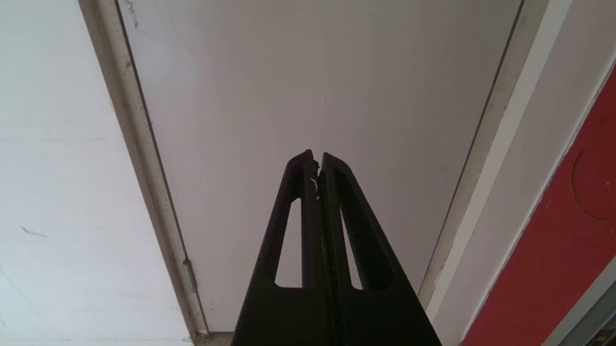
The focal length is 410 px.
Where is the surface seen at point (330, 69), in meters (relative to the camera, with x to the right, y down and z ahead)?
(0.030, -0.144, 0.571)

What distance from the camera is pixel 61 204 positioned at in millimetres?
662

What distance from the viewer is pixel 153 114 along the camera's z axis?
0.595m

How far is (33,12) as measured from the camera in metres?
0.465

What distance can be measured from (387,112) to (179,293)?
1.896 ft

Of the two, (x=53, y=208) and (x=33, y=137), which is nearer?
(x=33, y=137)

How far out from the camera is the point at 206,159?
654mm

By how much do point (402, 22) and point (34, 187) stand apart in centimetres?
62.1

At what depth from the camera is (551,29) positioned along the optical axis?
1.741 ft

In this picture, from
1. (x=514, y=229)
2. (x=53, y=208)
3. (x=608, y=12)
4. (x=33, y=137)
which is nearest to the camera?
(x=608, y=12)

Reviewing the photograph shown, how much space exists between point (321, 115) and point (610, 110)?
380 mm

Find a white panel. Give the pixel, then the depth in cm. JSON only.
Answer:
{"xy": [318, 67], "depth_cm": 56.6}

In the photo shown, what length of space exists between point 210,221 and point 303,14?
0.410 metres

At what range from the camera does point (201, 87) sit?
57.3cm

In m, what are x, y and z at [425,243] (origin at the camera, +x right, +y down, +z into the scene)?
(0.232, 0.139, 0.821)

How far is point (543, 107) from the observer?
0.590 meters

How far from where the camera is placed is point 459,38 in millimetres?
557

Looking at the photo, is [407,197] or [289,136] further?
[407,197]
